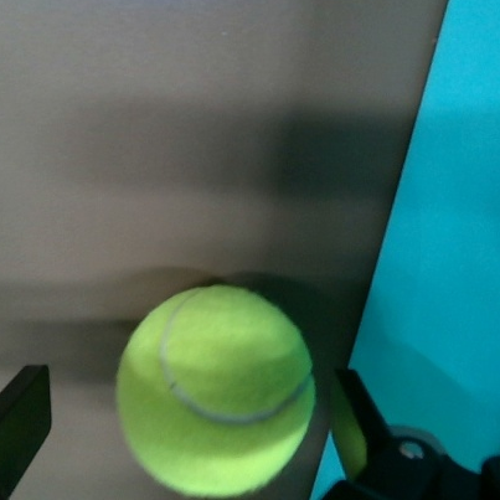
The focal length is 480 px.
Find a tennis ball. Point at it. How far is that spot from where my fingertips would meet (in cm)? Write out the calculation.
Where the fingertips would meet: pixel (194, 379), depth ≈ 16.4 cm
Tennis ball: pixel (216, 385), depth ≈ 14.2 cm
Forward = object depth - fingertip depth = 14.2 - 16.4 = -2.2 cm
Right of the fingertips ≈ 0.8 cm
Down from the fingertips ≈ -0.6 cm
Total distance = sqrt(forward^2 + right^2 + down^2) = sqrt((-2.2)^2 + 0.8^2 + (-0.6)^2) = 2.4 cm
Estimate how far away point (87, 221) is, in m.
0.17
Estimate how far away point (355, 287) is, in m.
0.20
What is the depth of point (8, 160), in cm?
15.9
